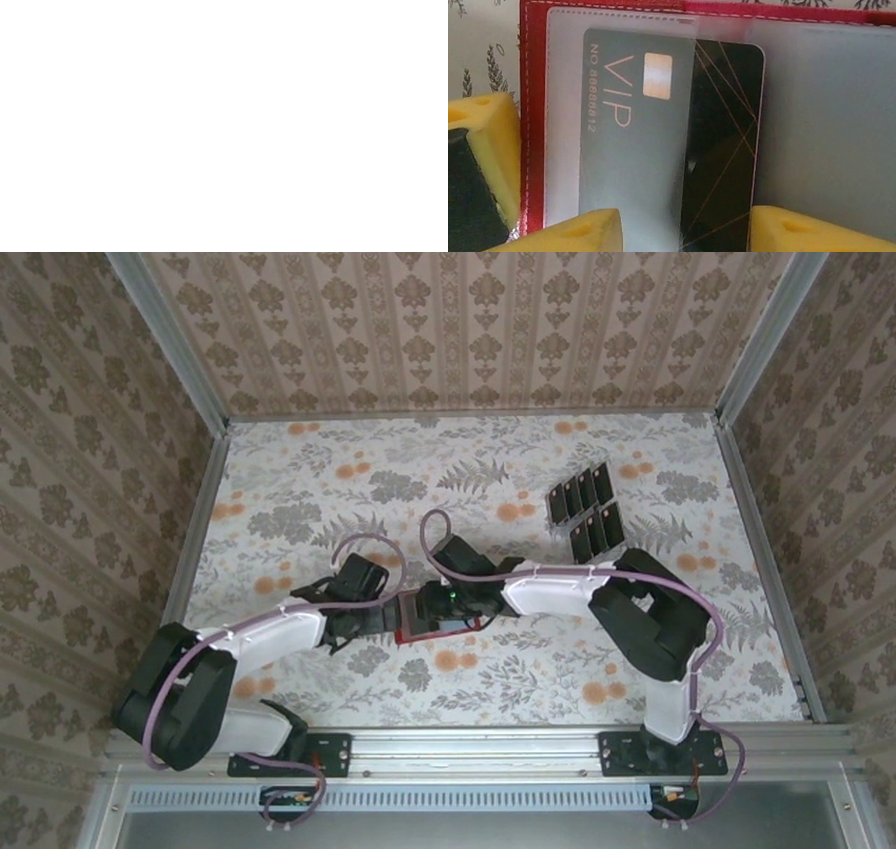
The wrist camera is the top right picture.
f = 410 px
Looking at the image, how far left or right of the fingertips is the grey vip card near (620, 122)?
Left: 0.018m
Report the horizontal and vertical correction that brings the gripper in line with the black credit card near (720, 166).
Right: 0.009m, up: 0.008m
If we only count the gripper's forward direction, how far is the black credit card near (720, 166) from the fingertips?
0.011m
